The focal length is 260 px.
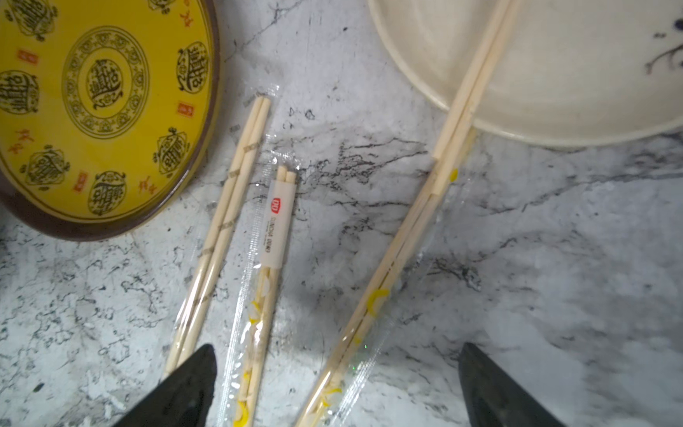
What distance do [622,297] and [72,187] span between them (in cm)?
26.7

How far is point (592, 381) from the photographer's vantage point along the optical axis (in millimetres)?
109

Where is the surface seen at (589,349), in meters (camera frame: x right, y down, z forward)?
(0.102, 0.052, 0.109)

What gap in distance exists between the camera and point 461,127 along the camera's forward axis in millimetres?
92

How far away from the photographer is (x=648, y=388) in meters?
0.106

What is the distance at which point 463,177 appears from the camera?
11.4cm

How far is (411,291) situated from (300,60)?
11.3 centimetres

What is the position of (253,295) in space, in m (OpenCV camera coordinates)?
(-0.044, 0.039, 0.130)

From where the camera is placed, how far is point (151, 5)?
0.130 metres

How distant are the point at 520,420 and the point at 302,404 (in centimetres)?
9.8

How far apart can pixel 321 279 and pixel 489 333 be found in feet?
0.254

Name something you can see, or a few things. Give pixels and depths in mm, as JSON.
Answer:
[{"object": "white plate", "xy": [580, 88], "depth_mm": 105}]

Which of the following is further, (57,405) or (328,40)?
(57,405)

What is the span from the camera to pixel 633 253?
10.5 centimetres

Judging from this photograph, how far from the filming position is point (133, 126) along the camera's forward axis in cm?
13.6

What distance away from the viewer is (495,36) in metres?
0.102

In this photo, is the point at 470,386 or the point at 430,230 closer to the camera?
the point at 470,386

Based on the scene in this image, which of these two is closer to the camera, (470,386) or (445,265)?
(470,386)
